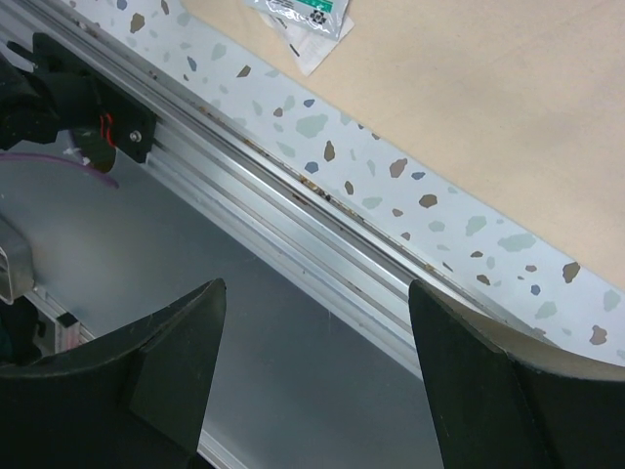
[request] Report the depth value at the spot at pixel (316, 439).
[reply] Maybe 53.9 cm.
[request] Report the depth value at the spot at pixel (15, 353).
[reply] Maybe 185.5 cm.
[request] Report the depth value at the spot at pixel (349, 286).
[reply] Maybe 41.4 cm.
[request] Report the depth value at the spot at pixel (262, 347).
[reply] Maybe 51.6 cm.
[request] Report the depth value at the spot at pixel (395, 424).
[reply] Maybe 46.0 cm.
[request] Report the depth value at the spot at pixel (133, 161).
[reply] Maybe 48.9 cm.
